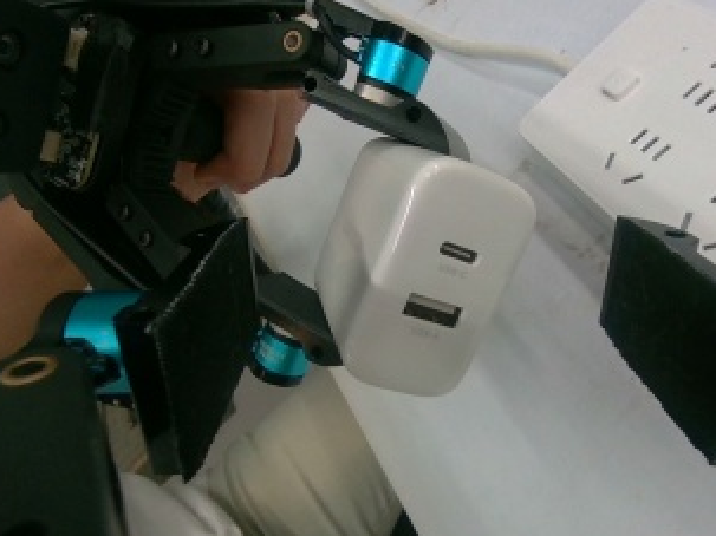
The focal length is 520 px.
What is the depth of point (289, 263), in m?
0.37
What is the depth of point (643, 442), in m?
0.19
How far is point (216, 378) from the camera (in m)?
0.09
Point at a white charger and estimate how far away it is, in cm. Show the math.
Location: (433, 223)
Opposite edges: (371, 381), (458, 159)
Size in the image = √((458 − 371)² + (381 − 159)²) = 238 px
Physical size ≈ 4.9 cm
Depth = focal length × physical size / size in the image = 520 × 4.9 / 238 = 10.7 cm
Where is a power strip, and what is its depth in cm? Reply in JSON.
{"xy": [714, 131], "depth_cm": 18.9}
